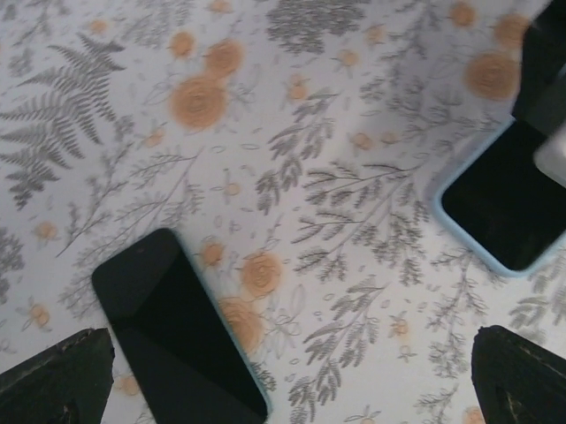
Question: how should u move the fingers to reach the phone @ 200,386 (side, height, depth)
(in metres)
Answer: 0.057 metres to the left, 0.135 metres down, 0.102 metres forward.

Question: Which way must you shift to be aligned with the light blue case @ 457,231: left or right?
Answer: Right.

Question: Give me the depth of the light blue case @ 457,231. (in metres)
Answer: 0.254 metres.

